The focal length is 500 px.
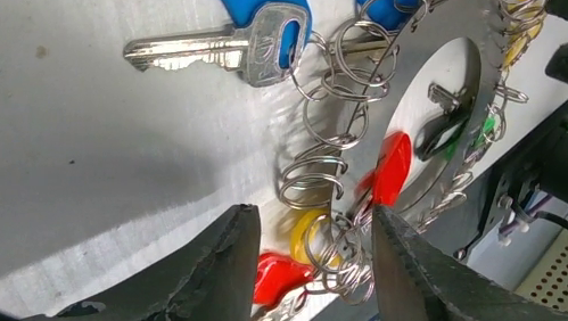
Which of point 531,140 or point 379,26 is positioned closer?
point 379,26

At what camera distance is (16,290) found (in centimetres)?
13.0

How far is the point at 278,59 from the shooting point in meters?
0.151

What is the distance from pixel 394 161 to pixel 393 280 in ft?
0.372

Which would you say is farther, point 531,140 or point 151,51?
point 531,140

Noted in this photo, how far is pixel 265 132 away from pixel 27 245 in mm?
78

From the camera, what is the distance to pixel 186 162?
0.151 m

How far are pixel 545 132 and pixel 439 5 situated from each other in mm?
261

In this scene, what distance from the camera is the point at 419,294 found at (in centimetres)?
7.9

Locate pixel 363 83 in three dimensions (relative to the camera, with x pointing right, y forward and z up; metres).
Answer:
(0.028, 0.172, 0.027)

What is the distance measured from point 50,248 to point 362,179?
0.113 meters

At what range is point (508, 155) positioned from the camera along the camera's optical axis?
37.0cm

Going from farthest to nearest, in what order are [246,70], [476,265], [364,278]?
[476,265] > [364,278] > [246,70]

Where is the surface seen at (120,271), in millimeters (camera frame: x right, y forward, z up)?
(-49, 151, -33)

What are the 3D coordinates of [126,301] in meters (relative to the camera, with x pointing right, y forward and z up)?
(-0.024, 0.078, -0.022)

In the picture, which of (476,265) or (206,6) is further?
(476,265)

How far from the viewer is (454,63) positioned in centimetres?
22.7

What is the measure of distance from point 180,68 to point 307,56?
0.047 m

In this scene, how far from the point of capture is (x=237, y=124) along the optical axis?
159 millimetres

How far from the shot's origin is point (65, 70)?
0.115 metres

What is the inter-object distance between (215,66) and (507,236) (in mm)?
434

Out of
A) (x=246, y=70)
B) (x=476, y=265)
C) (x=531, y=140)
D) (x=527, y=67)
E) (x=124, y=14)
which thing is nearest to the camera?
(x=124, y=14)

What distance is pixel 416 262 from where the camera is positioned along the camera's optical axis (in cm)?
9.4
